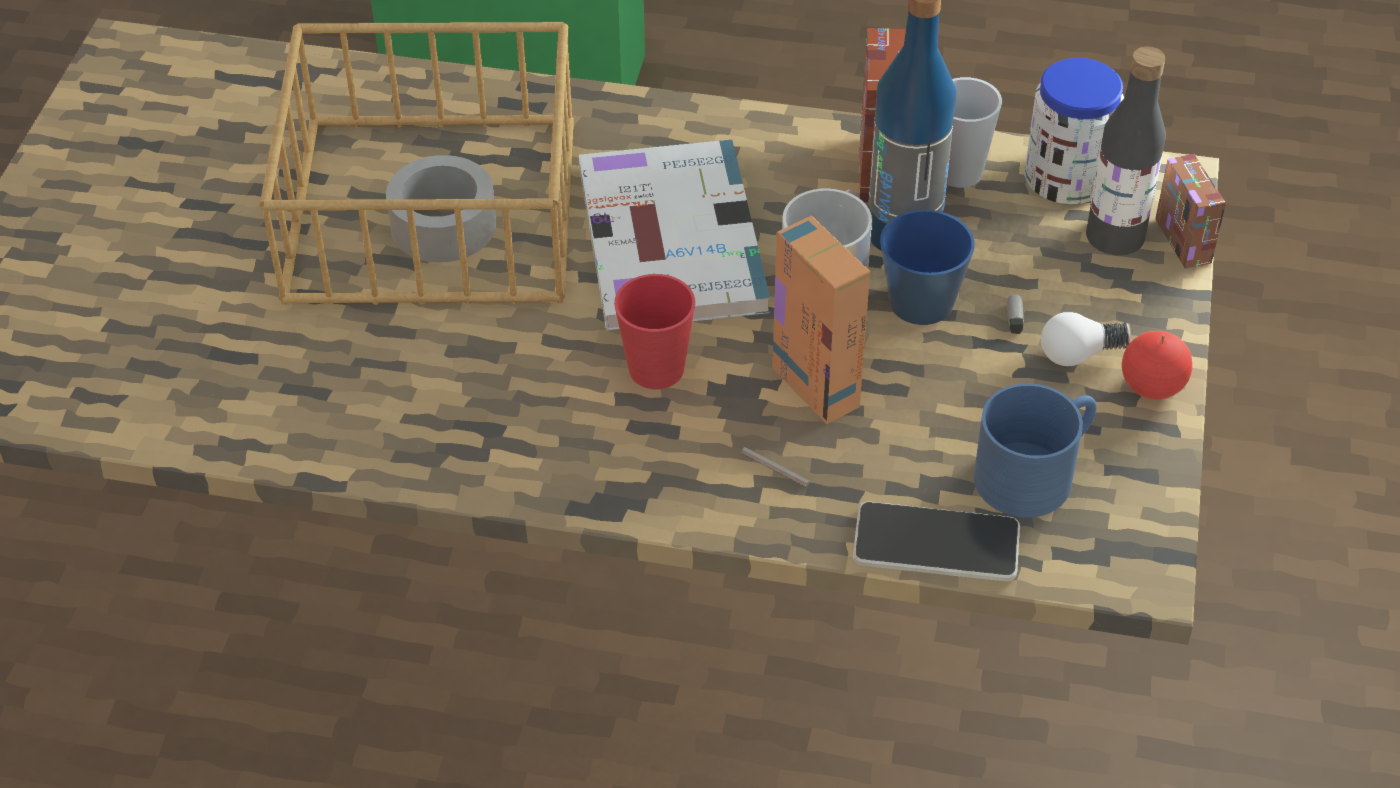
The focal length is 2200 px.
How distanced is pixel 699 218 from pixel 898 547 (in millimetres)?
451

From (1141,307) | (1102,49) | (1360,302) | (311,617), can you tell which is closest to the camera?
(1141,307)

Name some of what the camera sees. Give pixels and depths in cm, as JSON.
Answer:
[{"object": "cup", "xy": [972, 130], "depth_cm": 222.2}]

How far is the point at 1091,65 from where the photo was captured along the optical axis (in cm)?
222.1

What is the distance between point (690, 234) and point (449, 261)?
0.244 metres

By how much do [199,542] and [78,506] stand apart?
0.187 meters

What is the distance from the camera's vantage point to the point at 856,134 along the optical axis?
2348 millimetres

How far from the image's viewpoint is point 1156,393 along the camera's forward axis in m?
2.061

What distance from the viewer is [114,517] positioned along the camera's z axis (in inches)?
118.71

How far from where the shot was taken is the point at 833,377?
6.644ft

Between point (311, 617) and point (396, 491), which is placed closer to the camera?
point (396, 491)

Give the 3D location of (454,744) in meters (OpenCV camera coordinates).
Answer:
(-0.309, 0.441, 2.767)

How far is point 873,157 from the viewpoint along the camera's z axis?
7.097 ft

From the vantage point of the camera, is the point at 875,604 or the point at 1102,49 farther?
the point at 1102,49

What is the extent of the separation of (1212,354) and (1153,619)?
1369 millimetres

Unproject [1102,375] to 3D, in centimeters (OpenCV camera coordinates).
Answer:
(38.6, -1.8, 211.2)

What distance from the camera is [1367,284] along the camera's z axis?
3.313 metres

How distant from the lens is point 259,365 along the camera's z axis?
212.3 centimetres
